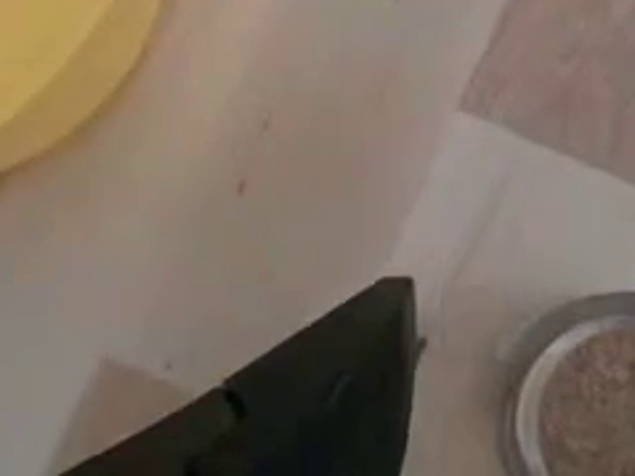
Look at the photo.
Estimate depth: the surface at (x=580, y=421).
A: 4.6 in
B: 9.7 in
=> A
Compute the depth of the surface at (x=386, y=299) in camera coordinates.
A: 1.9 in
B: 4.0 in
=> B
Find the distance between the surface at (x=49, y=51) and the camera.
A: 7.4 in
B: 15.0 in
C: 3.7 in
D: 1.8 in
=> A
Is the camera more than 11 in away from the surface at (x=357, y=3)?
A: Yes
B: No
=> B
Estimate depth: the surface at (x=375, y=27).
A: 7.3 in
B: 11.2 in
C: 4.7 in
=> A
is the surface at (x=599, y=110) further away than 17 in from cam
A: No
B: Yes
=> A
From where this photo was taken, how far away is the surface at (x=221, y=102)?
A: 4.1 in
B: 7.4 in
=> B
